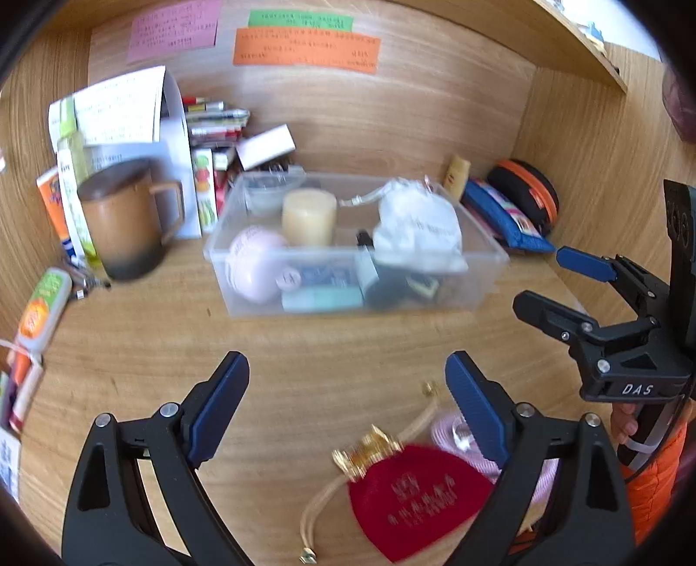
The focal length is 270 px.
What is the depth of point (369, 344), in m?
0.223
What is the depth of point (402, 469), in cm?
12.1
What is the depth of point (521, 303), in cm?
12.9
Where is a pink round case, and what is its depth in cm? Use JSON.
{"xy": [255, 270], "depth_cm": 18.5}
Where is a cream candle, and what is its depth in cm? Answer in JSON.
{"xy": [309, 215], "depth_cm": 23.9}
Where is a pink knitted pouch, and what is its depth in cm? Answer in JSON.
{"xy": [448, 430], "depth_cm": 14.9}
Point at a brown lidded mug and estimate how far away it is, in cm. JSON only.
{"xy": [122, 217], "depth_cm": 18.1}
